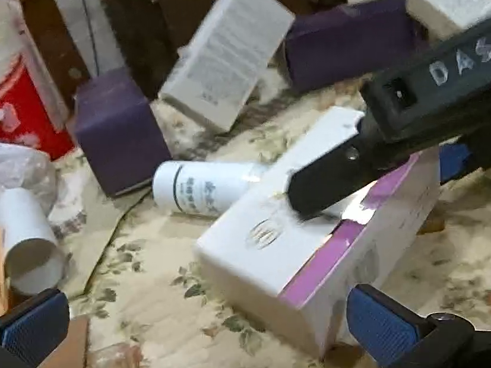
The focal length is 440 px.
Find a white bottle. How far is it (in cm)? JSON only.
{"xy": [186, 187], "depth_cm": 28.6}
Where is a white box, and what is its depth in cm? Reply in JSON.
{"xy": [219, 67], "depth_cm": 35.4}
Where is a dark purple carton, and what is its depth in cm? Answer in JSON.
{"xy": [117, 134], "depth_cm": 30.5}
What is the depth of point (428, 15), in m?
0.340
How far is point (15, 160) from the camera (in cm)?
36.7
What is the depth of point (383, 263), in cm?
18.3
